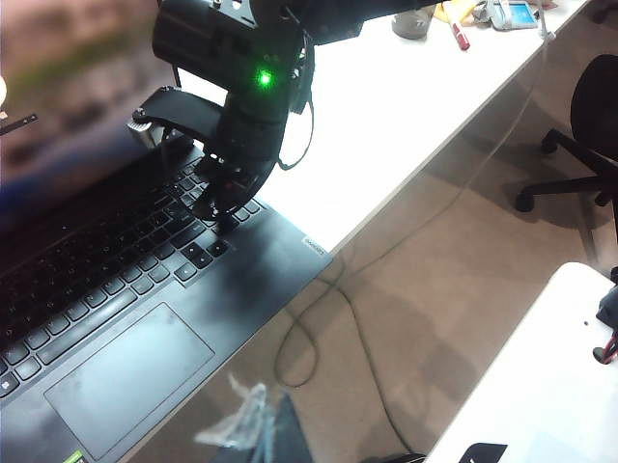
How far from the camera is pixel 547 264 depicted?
4.857 ft

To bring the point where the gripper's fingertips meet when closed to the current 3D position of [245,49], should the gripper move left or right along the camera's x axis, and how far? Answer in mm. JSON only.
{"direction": "left", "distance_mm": 42}

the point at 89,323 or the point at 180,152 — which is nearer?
the point at 89,323

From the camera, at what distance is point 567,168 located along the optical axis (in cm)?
177.9

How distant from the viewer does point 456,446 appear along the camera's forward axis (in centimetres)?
39.9

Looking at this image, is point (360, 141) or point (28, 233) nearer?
point (28, 233)

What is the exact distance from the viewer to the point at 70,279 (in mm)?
424

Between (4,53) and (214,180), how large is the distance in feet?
0.61

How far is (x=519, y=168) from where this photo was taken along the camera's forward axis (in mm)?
1753

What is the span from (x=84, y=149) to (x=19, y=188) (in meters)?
0.07

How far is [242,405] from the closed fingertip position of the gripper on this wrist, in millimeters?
1097

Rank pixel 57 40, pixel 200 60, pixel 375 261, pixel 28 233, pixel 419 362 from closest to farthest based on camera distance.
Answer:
pixel 200 60
pixel 57 40
pixel 28 233
pixel 419 362
pixel 375 261

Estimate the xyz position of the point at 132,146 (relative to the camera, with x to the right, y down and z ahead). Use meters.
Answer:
(-0.202, -0.095, 0.481)

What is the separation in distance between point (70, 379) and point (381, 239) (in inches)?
46.20

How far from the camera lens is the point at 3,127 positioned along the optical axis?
0.37 meters

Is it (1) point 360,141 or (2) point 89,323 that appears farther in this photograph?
(1) point 360,141

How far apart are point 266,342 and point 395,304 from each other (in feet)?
1.33

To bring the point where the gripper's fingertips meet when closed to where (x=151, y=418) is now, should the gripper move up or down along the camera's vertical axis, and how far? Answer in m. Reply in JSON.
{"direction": "down", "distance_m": 0.116}

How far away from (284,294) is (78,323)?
189 mm

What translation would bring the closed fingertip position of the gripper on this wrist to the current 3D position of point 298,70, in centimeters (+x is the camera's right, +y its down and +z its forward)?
(-0.4, -15.7, 22.9)

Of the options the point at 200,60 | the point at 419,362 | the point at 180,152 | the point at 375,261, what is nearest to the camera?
the point at 200,60

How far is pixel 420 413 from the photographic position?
1.15m

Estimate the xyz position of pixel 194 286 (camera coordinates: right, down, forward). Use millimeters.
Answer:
(-122, 54, 436)

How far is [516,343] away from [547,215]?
132.0cm

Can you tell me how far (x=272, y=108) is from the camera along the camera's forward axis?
0.34m

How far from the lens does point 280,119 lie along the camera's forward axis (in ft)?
1.17

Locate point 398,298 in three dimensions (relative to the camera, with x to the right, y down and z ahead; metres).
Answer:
(0.247, 0.201, 1.339)
